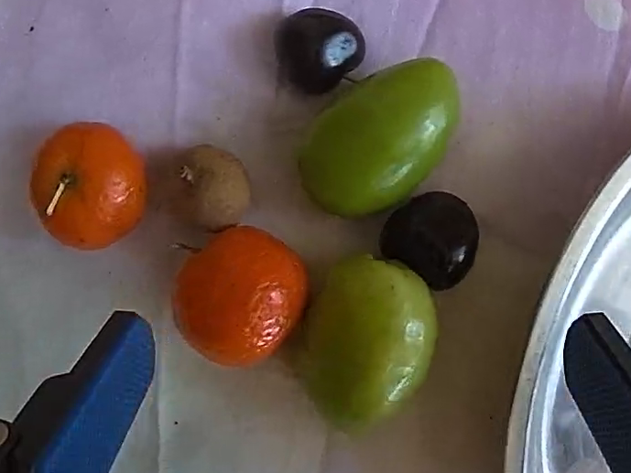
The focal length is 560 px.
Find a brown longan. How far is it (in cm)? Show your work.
Location: (212, 186)
Edge pixels: (188, 193), (248, 177)
Size in pixels = sqrt((248 - 188)^2 + (193 - 177)^2) = 62 px
Actual size ≈ 1.8 cm
Distance from the camera = focal length * actual size / size in pixels = 560 * 1.8 / 62 = 16.3 cm
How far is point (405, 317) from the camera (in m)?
0.15
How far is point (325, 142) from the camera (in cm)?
15.8
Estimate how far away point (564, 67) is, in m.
0.20
